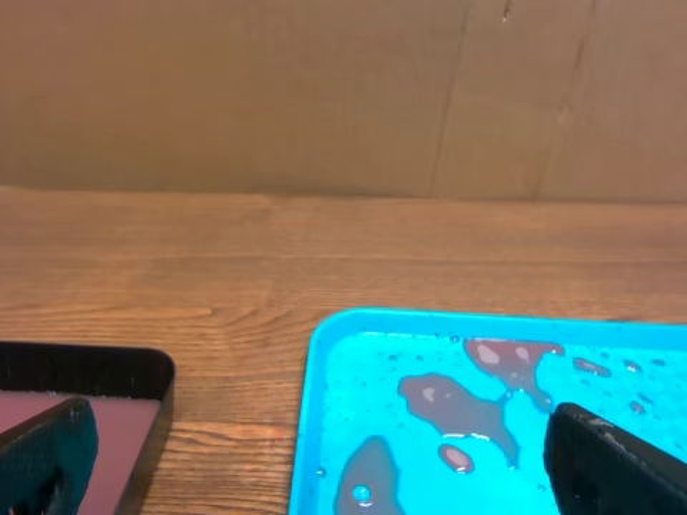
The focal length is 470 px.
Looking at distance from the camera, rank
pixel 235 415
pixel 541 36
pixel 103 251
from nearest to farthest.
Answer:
pixel 235 415, pixel 103 251, pixel 541 36

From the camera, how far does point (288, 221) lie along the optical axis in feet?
1.82

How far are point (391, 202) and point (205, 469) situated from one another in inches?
16.77

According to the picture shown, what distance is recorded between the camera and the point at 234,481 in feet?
0.86

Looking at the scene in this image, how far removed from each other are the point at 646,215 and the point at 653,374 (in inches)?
13.48

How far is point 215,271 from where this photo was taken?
0.45 metres

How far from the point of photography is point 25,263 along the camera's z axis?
444mm

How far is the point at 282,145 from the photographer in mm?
604

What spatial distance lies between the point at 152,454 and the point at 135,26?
498 millimetres

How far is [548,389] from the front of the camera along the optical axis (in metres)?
0.33

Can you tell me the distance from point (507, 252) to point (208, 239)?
12.88 inches

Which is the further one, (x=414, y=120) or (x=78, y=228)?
(x=414, y=120)

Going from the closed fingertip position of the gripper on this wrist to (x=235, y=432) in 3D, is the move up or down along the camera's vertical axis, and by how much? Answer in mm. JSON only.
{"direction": "down", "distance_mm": 77}

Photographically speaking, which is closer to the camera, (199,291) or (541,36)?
(199,291)

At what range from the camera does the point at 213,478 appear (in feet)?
0.86

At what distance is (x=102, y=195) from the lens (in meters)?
0.60

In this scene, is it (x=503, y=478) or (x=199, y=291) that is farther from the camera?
(x=199, y=291)

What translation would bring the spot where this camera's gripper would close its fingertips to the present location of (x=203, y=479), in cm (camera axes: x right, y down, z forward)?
(-7.4, 9.3, 16.5)

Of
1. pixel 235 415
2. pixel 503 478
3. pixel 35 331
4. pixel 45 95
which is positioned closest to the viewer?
pixel 503 478

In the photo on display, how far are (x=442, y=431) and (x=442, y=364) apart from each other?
6.3 centimetres

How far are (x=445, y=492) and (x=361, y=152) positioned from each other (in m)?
0.44

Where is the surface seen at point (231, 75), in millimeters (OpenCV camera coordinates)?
(-137, -222, 559)

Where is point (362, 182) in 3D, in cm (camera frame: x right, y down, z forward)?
(2.5, -10.1, 62.9)

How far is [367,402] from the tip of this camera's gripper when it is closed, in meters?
0.23

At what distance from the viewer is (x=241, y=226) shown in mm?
538

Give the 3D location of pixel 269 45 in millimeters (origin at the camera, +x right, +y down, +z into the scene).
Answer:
(-86, -248, 538)

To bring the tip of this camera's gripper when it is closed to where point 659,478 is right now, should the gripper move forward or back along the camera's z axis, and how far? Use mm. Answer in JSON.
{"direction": "back", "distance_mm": 28}
